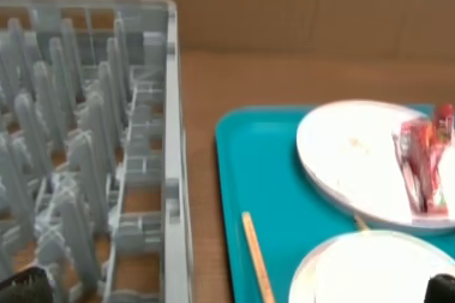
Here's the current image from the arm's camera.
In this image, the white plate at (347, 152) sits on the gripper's right.
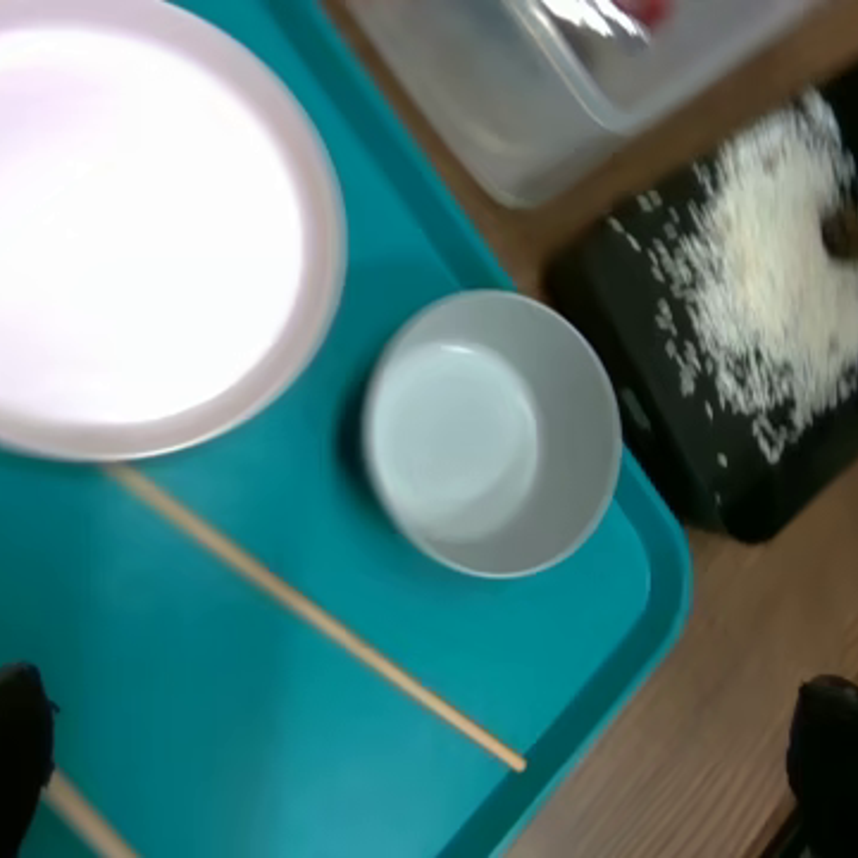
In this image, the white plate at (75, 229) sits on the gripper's left.
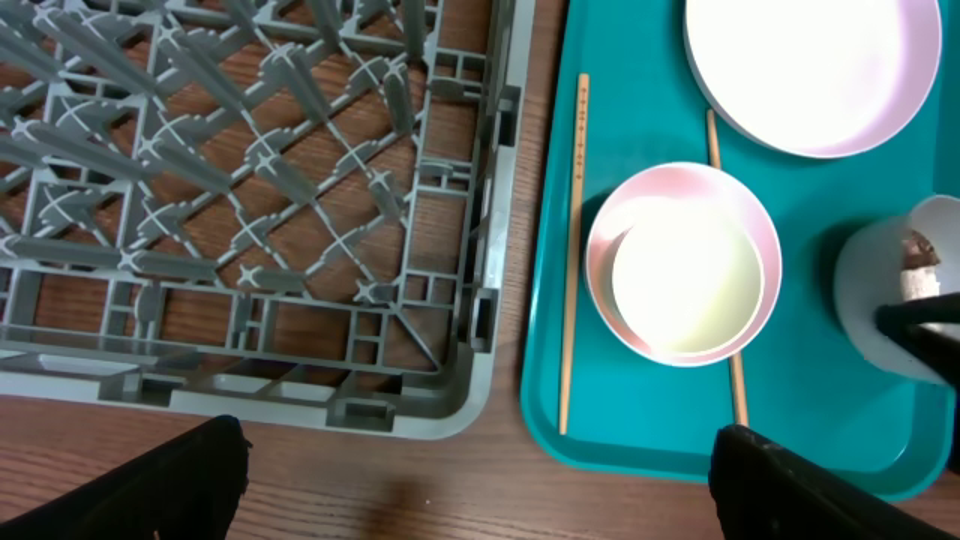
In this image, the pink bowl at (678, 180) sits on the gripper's right.
